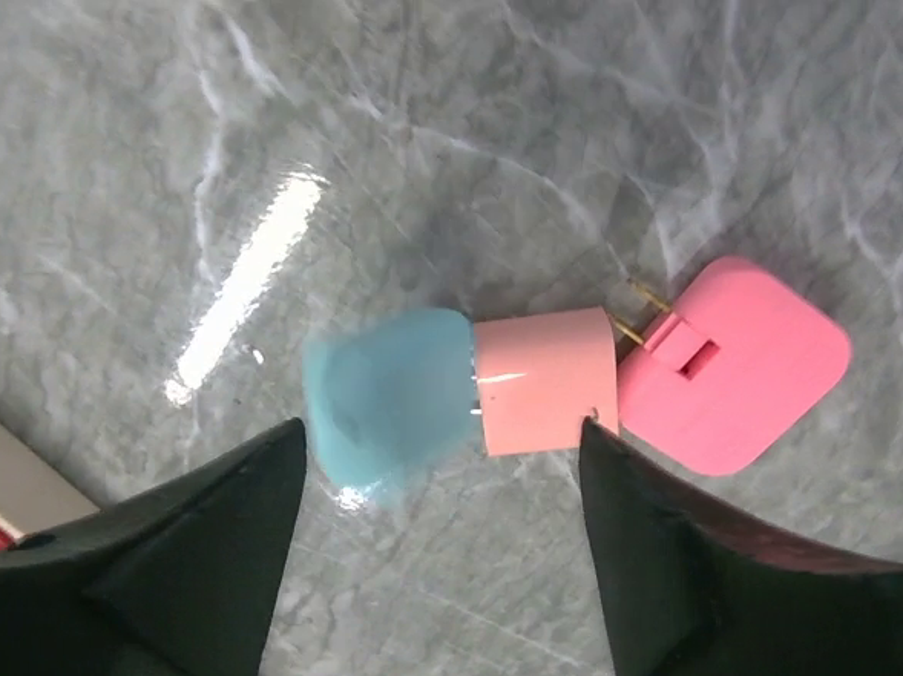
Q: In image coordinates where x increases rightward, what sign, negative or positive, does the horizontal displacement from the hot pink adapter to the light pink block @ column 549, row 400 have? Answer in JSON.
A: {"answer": "negative"}
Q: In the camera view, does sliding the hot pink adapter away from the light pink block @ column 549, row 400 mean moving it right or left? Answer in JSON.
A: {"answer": "right"}
